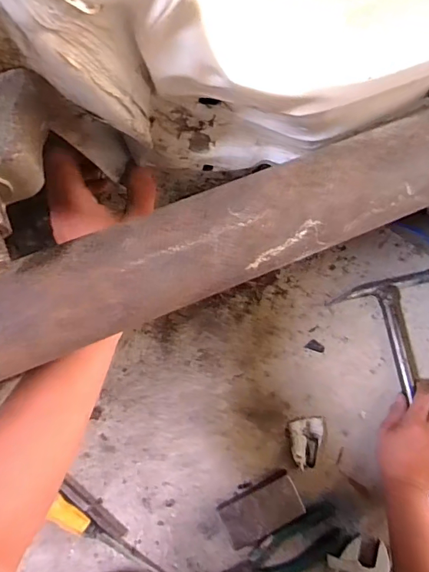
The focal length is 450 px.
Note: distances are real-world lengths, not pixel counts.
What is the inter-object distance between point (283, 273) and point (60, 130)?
45.0 centimetres

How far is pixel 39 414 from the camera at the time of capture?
338 mm

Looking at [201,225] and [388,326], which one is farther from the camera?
[388,326]

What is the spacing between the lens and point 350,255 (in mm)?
691

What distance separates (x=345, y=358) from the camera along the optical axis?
0.647m

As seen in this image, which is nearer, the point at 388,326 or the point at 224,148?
the point at 224,148

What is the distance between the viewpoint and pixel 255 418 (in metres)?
0.632

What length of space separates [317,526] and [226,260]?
0.487 metres

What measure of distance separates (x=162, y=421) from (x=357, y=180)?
1.539 feet

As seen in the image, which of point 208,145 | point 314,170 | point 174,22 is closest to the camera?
point 174,22

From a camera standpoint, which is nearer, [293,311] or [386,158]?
[386,158]

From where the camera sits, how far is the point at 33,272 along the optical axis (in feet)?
0.800

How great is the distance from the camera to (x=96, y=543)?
23.34 inches

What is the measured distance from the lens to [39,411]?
0.338 meters

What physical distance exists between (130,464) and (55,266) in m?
0.453

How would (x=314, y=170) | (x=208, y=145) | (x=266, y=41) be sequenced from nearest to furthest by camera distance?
(x=266, y=41) → (x=314, y=170) → (x=208, y=145)

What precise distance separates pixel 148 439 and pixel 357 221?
466 mm

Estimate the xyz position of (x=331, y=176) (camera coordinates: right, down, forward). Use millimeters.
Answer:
(71, -67, 271)

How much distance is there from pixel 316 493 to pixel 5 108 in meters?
0.581

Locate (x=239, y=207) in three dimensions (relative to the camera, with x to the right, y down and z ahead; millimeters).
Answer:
(15, -46, 261)

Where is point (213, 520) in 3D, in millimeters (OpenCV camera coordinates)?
(-1, 316, 601)

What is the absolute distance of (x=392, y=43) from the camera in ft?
0.845

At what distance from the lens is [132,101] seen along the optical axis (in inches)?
9.62
